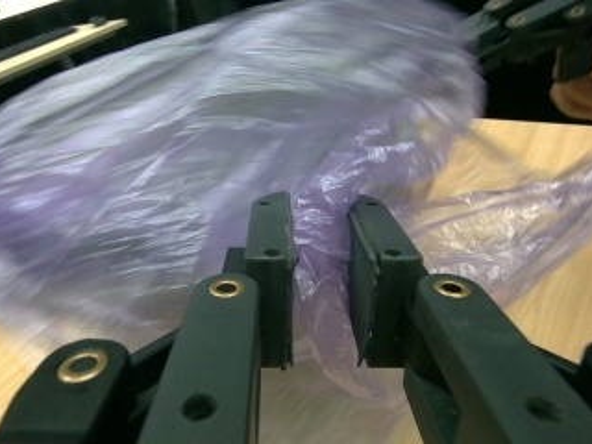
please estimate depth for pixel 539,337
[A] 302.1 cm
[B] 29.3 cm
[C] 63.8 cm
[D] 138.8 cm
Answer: B
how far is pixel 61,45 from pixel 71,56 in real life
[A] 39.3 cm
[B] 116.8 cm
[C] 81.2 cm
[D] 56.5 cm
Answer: D
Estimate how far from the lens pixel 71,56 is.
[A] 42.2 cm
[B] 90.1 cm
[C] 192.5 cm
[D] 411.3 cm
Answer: C
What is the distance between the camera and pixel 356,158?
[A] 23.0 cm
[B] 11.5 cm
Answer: B
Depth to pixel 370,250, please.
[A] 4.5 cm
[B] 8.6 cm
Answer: B
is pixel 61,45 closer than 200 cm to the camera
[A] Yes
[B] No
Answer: A
